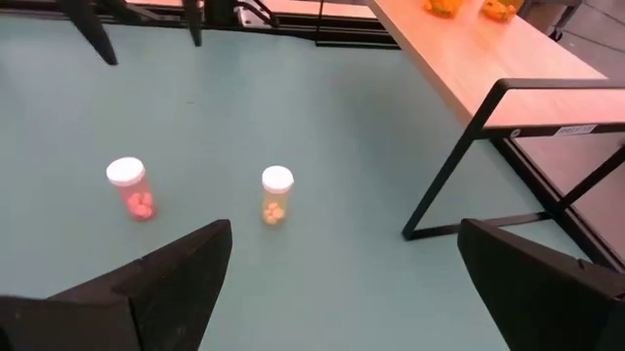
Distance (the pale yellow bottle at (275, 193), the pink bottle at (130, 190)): 12 centimetres
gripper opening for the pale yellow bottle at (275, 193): 2 centimetres
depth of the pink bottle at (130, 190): 25 centimetres
